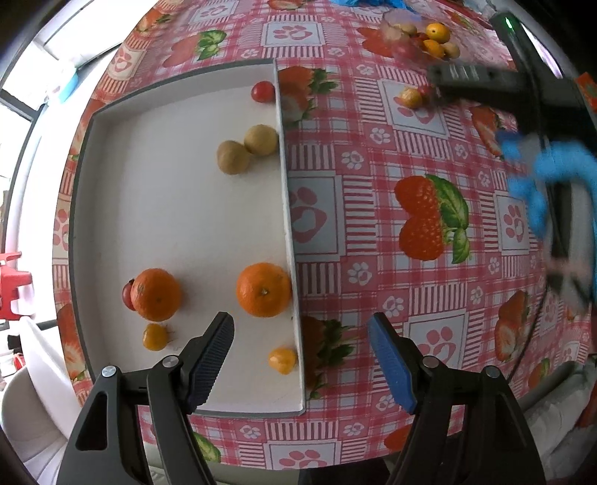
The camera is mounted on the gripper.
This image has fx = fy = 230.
**Question:** What distance is the spot at pixel x=179, y=214 from the camera at? In cm, please.
**Answer:** 17.4

**Question:** Between the spot at pixel x=246, y=303 and the spot at pixel x=254, y=237, what's the distance? In cm, please.
**Answer:** 5.4

**Question:** What's the distance between the spot at pixel x=179, y=214 and the spot at pixel x=185, y=203? In cm, please.
**Answer:** 1.1

